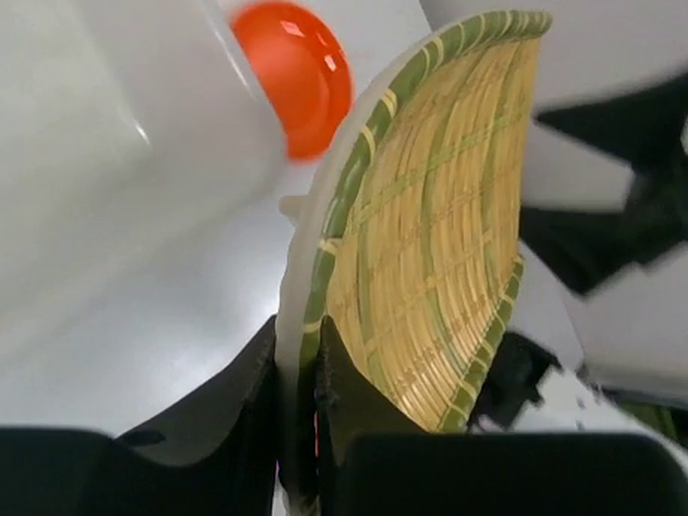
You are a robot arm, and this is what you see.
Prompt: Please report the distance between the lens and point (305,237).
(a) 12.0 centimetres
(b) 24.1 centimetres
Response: (a) 12.0 centimetres

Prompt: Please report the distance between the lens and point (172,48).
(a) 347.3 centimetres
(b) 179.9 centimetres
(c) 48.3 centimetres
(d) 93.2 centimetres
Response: (c) 48.3 centimetres

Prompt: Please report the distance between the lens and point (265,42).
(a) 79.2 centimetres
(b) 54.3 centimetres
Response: (b) 54.3 centimetres

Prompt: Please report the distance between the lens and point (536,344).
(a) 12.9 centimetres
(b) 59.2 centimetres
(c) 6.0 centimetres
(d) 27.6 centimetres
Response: (b) 59.2 centimetres

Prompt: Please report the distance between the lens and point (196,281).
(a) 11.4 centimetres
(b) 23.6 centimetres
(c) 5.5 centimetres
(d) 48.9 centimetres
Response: (d) 48.9 centimetres

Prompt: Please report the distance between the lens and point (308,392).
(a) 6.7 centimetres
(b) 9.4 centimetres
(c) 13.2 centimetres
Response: (b) 9.4 centimetres

